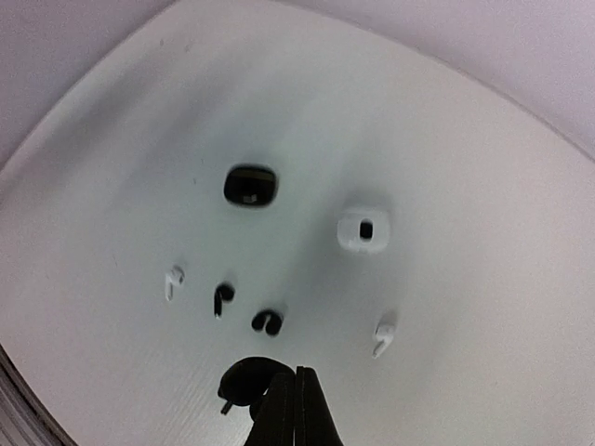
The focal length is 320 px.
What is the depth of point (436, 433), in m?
0.243
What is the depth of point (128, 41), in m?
0.471
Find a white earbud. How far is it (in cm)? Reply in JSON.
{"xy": [385, 330], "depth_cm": 28.0}
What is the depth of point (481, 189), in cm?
33.8
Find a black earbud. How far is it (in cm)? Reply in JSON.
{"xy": [267, 320], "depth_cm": 29.1}
